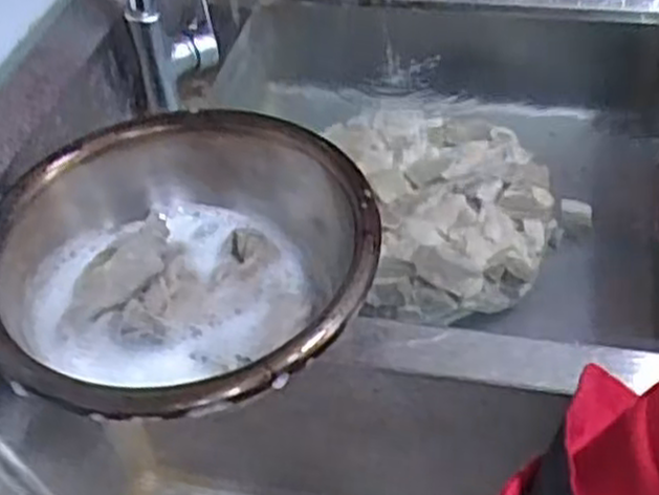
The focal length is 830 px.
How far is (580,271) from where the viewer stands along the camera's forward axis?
91.6 centimetres

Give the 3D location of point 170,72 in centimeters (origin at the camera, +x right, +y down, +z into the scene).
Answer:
(-17.1, -18.7, 88.5)

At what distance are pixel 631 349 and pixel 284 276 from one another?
28.8cm

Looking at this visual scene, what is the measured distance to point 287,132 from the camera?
716 millimetres

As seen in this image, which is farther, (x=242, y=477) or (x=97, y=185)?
(x=242, y=477)

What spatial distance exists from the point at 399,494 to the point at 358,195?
0.327 m

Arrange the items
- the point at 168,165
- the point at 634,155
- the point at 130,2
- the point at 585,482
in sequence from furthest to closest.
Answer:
the point at 634,155 → the point at 130,2 → the point at 168,165 → the point at 585,482

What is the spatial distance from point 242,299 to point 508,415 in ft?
0.793

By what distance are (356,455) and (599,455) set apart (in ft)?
1.511

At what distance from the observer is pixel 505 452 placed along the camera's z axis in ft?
2.398

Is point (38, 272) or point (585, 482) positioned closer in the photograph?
point (585, 482)

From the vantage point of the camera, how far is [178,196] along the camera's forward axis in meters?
0.762

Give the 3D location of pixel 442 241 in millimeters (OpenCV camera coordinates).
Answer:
(117, -6, 855)

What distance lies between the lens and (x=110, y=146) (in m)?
0.710

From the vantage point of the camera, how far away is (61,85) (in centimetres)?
77.7

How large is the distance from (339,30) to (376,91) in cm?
15.0

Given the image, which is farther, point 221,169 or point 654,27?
point 654,27

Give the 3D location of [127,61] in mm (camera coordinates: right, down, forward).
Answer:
(-214, -197, 871)

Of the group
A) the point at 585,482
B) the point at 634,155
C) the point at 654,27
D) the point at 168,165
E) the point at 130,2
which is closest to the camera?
the point at 585,482

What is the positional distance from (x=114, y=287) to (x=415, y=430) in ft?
0.949

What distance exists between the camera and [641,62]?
1009mm

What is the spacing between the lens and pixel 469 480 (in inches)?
30.32

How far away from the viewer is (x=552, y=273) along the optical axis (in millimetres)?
904
